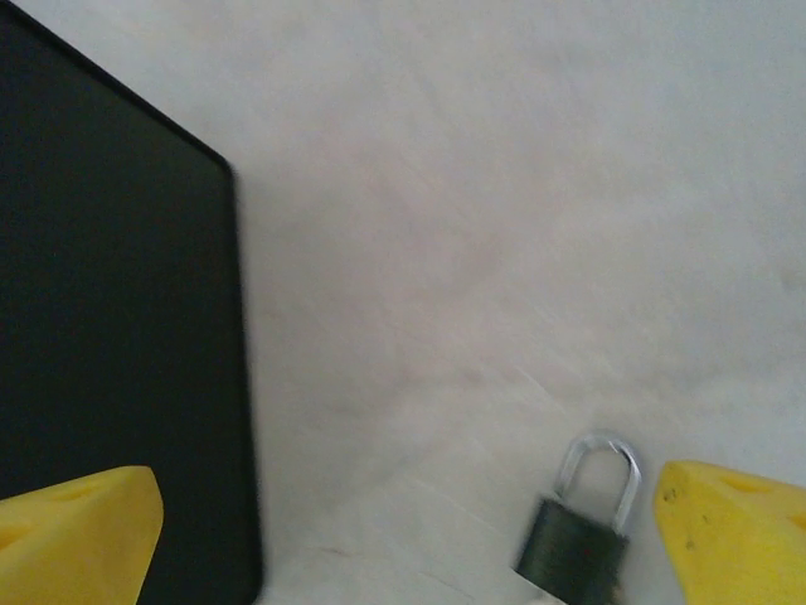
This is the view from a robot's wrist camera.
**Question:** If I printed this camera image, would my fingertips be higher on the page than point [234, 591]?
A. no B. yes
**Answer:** B

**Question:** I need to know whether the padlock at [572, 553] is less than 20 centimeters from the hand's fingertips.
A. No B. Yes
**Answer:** B

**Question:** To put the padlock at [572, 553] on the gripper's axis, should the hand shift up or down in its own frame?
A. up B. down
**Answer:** B

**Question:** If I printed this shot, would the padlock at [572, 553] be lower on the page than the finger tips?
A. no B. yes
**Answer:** B

